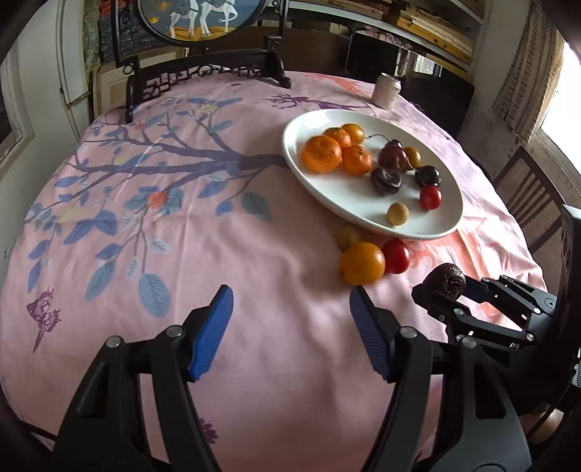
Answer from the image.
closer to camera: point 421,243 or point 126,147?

point 421,243

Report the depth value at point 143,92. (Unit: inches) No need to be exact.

13

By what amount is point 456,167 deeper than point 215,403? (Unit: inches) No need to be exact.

9

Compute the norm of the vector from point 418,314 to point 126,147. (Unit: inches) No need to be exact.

17

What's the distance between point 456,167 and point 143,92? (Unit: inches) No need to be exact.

27

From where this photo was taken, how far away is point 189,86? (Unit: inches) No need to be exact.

16

